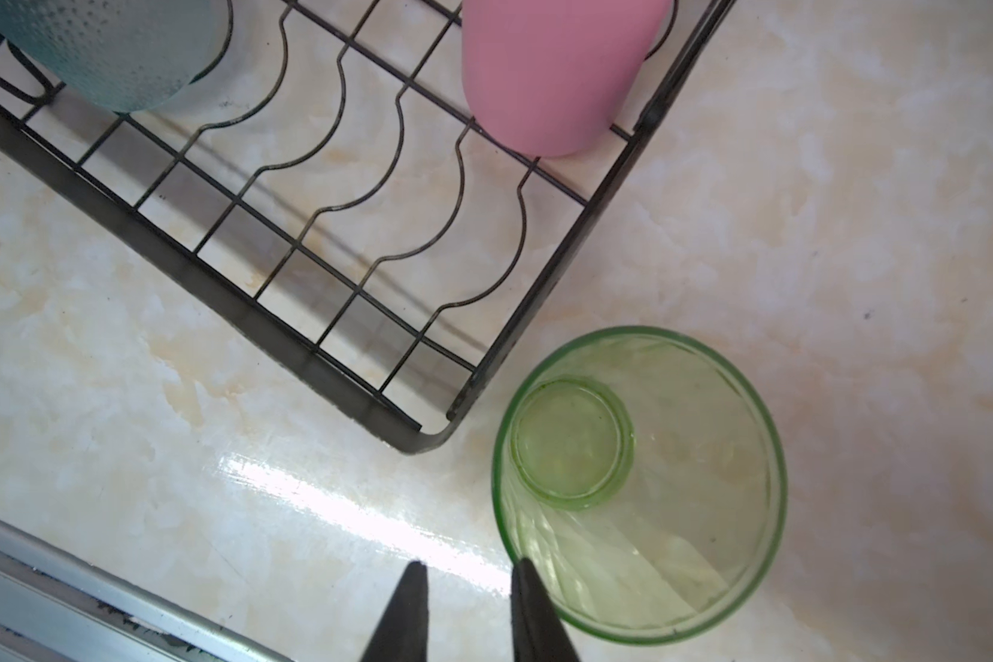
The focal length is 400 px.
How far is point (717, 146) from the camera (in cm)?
21.2
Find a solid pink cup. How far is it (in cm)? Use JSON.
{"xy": [551, 50], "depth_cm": 13.2}
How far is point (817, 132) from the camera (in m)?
0.211
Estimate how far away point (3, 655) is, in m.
0.202
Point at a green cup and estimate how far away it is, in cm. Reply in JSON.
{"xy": [631, 427], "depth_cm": 20.0}
